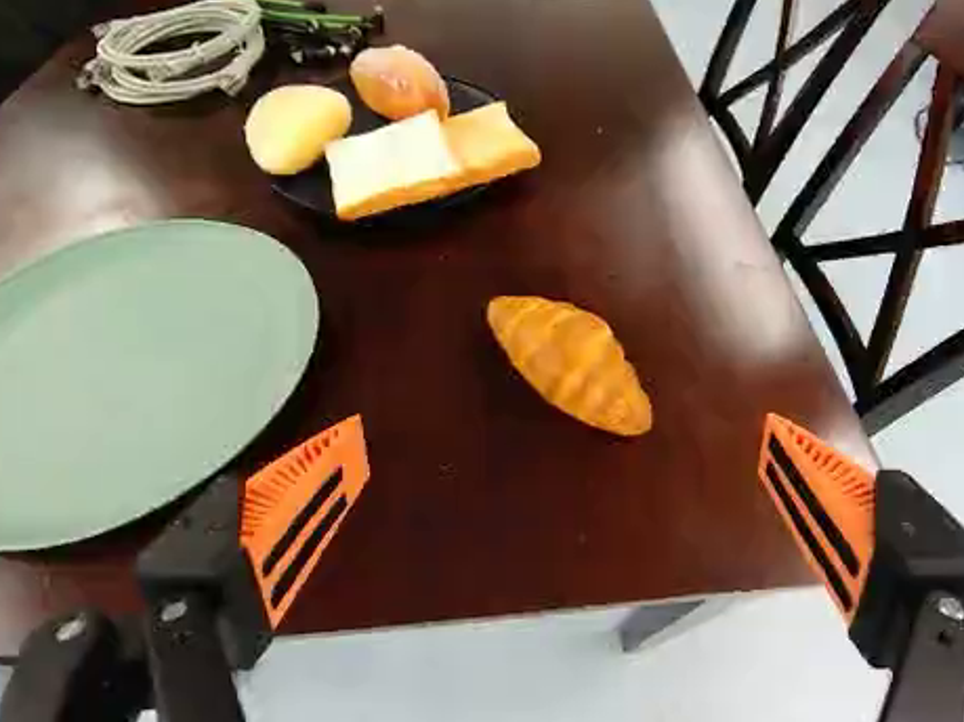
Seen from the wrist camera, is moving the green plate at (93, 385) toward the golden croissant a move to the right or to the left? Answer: Right.
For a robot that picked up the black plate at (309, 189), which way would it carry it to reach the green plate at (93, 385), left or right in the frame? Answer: Left.
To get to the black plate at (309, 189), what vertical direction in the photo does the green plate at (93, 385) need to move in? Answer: Up.
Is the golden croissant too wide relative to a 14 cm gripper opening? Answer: No.
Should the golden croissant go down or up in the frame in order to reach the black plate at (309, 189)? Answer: Up.
